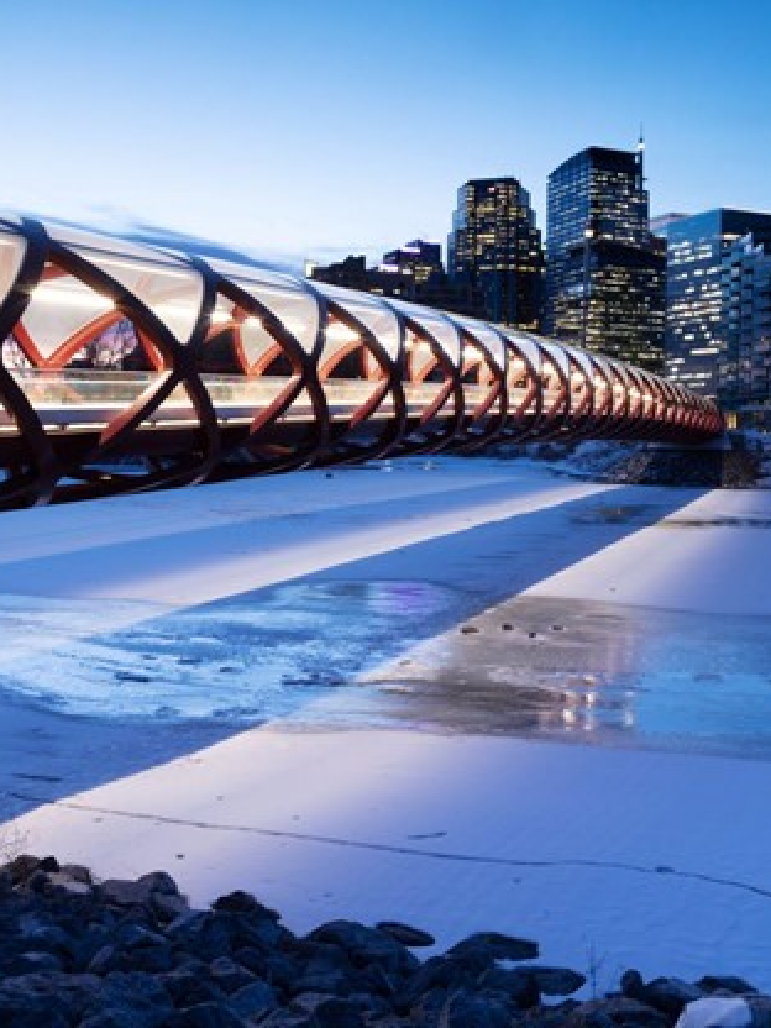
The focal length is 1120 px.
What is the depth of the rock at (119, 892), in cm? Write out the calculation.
Endpoints: (96, 889), (148, 892)
Actual size ≈ 33.1 cm
Apparent size = √((148 − 96)² + (892 − 889)²) = 52 px
Depth = focal length × actual size / apparent size = 1120 × 33.1 / 52 = 712.9 cm
